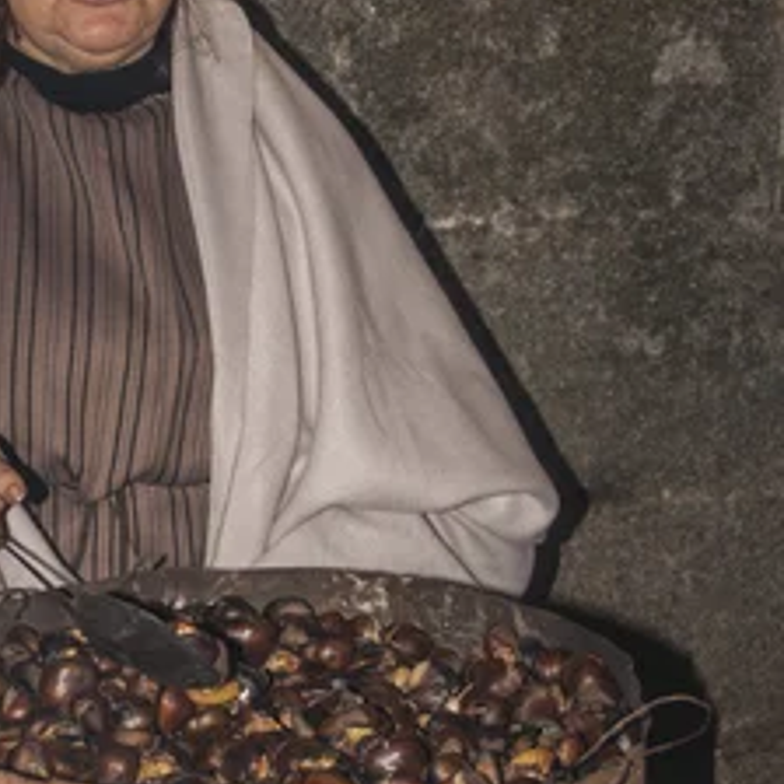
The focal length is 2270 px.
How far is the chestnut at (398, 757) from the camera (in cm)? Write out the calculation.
Edges: (361, 755), (427, 757)
Physical size ≈ 6.9 cm
Apparent size = √((427 − 361)² + (757 − 755)²) = 66 px
Distance = focal length × physical size ÷ apparent size = 2270 × 6.9 ÷ 66 = 237.3 cm
